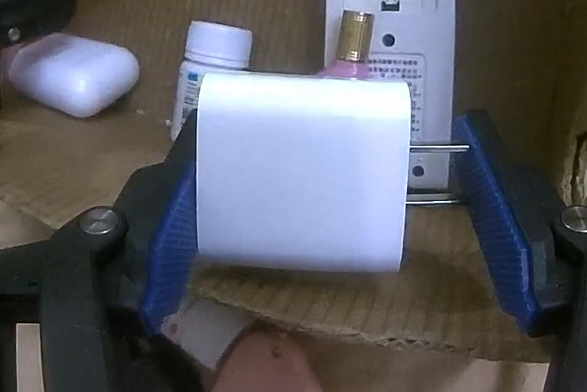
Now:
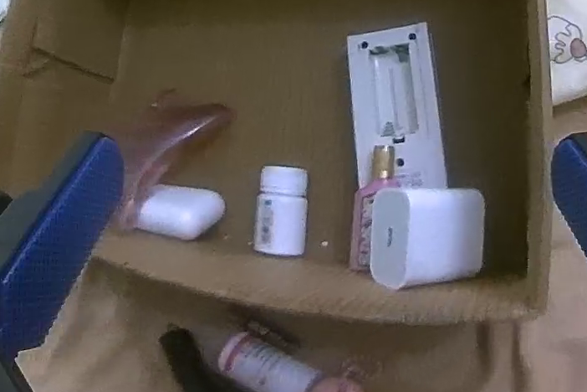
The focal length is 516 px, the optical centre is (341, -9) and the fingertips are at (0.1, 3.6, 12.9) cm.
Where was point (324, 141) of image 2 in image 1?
out of view
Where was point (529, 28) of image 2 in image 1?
out of view
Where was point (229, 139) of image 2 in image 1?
out of view
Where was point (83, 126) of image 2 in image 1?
out of view
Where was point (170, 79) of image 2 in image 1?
out of view
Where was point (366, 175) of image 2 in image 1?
[332, 52]
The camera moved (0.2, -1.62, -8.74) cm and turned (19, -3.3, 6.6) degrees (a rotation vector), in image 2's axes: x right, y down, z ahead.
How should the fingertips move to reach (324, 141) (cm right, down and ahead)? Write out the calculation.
Same point in image 1: out of view, so can't triangulate
Depth by eye ≈ 27.5 cm
Right of the camera ≈ -1.0 cm
Down from the camera ≈ 8.2 cm
Offset = (right, down, depth) - fingertips = (-1.0, 8.2, 27.5) - (0.1, 3.6, 12.9) = (-1.1, 4.6, 14.6) cm
Between the fingers? no
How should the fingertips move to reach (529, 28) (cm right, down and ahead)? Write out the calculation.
Same point in image 1: out of view, so can't triangulate
Depth by eye ≈ 18.5 cm
Right of the camera ≈ 7.1 cm
Down from the camera ≈ 1.4 cm
Offset = (right, down, depth) - fingertips = (7.1, 1.4, 18.5) - (0.1, 3.6, 12.9) = (7.0, -2.2, 5.6) cm
Between the fingers? no
